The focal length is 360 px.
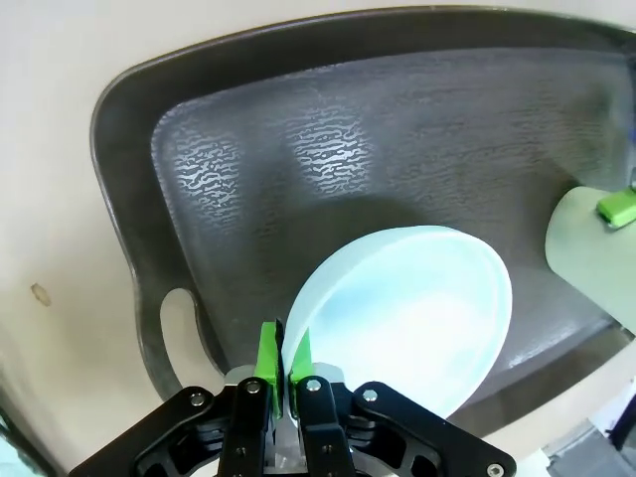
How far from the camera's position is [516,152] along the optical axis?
0.607ft

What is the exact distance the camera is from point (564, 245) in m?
0.190

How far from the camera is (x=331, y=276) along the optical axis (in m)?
0.130

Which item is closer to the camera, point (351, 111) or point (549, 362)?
point (351, 111)

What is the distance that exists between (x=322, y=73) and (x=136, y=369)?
0.647ft

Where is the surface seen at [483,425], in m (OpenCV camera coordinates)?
(0.133, 0.144, 0.237)

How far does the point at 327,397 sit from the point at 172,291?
11.6 cm

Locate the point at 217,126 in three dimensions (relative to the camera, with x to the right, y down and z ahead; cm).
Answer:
(-4.5, -5.4, 15.7)

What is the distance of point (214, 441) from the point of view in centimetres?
9.7

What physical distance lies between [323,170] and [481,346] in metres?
0.122

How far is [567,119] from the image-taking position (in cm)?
18.4

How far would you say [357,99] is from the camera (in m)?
0.163

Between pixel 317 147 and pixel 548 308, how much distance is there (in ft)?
0.690

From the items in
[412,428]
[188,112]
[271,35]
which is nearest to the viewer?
[412,428]

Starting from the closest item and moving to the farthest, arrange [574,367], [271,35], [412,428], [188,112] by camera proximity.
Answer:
[412,428], [271,35], [188,112], [574,367]

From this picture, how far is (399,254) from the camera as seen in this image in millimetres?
150

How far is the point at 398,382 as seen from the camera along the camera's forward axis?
17.7 centimetres

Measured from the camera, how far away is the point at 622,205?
0.145 meters

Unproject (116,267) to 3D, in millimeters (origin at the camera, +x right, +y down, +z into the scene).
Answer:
(-105, 13, 173)

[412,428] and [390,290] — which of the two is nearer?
[412,428]

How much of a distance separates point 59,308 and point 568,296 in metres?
0.357

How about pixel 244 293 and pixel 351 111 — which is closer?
pixel 351 111

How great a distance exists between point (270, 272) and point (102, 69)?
135 millimetres
